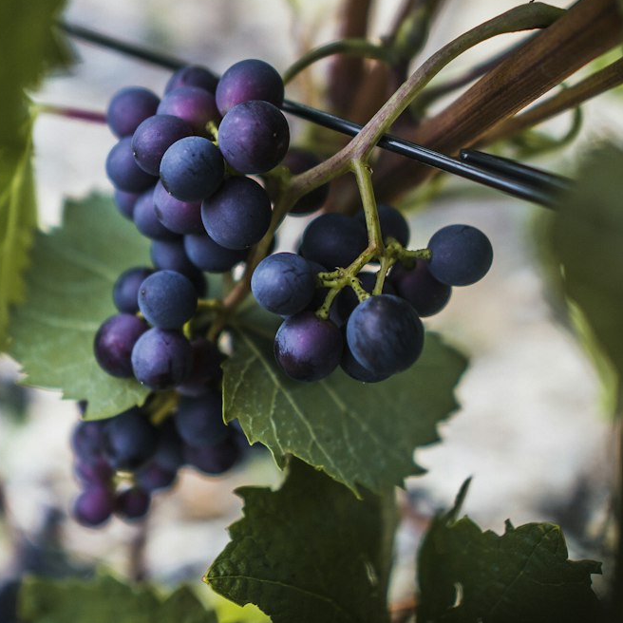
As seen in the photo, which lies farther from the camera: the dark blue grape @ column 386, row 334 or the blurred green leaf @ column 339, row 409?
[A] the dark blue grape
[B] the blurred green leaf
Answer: [B]
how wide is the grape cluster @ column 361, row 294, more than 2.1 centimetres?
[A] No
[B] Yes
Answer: [B]
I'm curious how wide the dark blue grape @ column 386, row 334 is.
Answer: 1.5 centimetres
